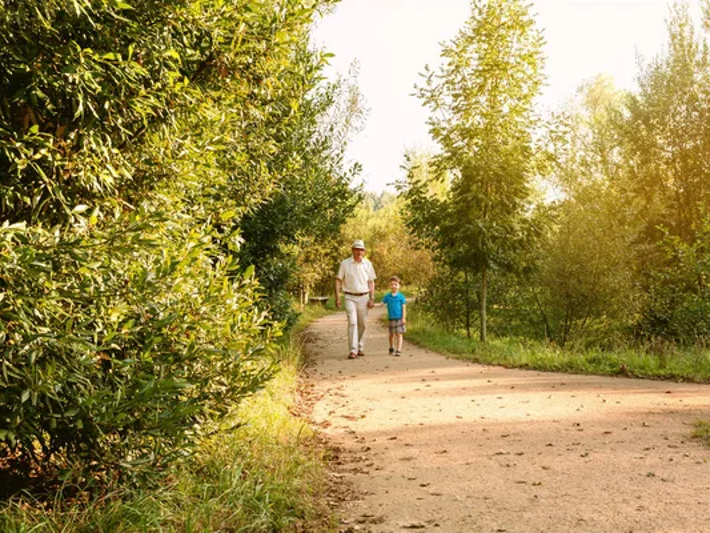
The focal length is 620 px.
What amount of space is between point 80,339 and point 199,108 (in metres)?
1.88

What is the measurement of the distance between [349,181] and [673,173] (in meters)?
14.6

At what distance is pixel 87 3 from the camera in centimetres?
342

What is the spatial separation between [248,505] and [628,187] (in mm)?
19883

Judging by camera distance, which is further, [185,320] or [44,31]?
[185,320]

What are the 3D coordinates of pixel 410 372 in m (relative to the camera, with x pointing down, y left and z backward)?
(1.98, -1.05, -11.59)

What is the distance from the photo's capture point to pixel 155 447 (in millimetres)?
4131

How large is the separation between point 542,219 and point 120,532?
12.5 metres

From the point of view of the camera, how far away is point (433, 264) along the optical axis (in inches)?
975

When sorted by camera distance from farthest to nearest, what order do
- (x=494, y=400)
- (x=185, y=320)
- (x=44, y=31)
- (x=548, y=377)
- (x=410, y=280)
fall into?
(x=410, y=280) → (x=548, y=377) → (x=494, y=400) → (x=185, y=320) → (x=44, y=31)

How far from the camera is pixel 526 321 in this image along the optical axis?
1847cm

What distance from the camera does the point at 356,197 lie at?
1902cm

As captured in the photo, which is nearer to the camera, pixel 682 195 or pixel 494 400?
pixel 494 400

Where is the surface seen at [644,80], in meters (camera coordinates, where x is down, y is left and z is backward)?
(-7.45, -11.58, -24.82)

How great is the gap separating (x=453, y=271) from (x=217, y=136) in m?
13.8

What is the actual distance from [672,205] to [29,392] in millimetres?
25370

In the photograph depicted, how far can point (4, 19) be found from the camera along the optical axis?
3.41m

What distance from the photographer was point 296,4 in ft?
15.9

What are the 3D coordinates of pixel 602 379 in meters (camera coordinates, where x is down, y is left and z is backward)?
(1.97, -4.34, -10.84)

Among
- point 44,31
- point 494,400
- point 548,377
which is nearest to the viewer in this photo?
point 44,31

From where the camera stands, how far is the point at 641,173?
964 inches

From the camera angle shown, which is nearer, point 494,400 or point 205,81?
point 205,81

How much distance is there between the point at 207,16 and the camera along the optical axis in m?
4.31
